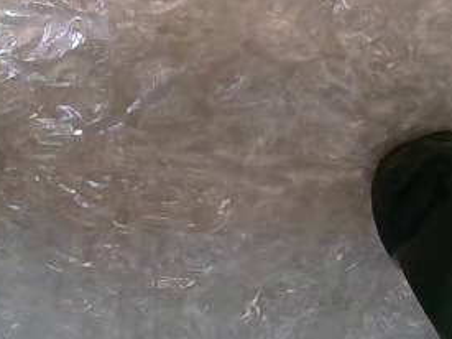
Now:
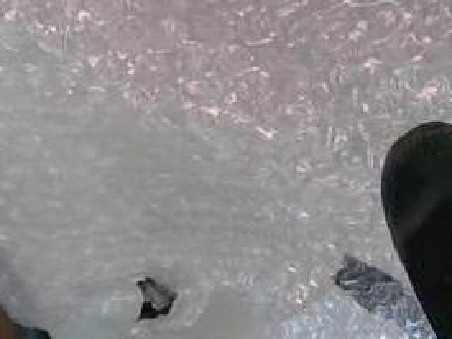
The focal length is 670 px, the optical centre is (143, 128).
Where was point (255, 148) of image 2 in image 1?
out of view
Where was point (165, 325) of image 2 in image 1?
out of view
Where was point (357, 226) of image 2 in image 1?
out of view
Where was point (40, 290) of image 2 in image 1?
out of view
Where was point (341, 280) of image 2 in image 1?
out of view
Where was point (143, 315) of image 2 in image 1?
out of view
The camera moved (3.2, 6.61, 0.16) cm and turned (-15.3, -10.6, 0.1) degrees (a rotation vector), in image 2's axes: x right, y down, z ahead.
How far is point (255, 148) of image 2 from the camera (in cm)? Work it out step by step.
In image 1: out of view, so can't triangulate
Estimated depth ≈ 21.7 cm
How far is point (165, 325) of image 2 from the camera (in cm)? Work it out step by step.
In image 1: out of view, so can't triangulate
Estimated depth ≈ 30.6 cm
